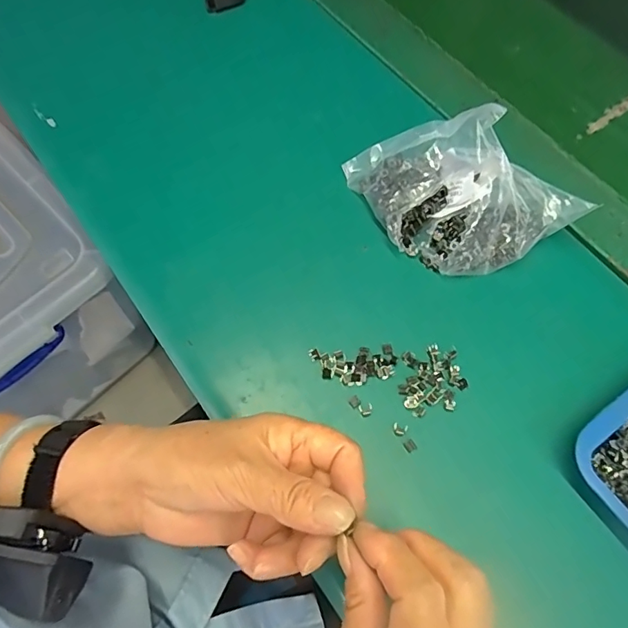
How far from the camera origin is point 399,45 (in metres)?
0.46

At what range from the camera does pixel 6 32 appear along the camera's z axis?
67.0 centimetres

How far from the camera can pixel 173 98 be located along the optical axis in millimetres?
820

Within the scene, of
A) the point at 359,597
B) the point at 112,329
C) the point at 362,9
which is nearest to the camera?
the point at 359,597

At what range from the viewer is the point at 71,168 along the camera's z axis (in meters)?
0.88

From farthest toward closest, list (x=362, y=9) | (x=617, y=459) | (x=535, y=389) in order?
(x=362, y=9) → (x=535, y=389) → (x=617, y=459)

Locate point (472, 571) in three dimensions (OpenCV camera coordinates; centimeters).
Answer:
(6.1, 10.0, 18.7)

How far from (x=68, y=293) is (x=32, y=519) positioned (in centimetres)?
60.4

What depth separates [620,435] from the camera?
30.5cm

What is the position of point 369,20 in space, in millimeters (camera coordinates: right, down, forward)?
(55, -287, 479)

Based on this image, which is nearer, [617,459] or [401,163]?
[617,459]

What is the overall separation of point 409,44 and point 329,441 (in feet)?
1.30

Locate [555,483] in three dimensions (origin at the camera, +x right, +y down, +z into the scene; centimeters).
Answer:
(16.1, 11.3, 32.1)

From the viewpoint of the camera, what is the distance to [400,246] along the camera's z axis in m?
0.37

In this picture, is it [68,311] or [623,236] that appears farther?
[68,311]

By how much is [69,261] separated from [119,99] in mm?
277

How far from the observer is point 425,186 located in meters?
0.35

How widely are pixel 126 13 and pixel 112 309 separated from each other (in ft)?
1.72

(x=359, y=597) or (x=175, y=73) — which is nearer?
(x=359, y=597)

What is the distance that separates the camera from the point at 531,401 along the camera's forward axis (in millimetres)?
343

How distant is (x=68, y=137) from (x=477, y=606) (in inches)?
34.69

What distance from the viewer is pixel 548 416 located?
337 millimetres

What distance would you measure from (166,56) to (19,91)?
229mm
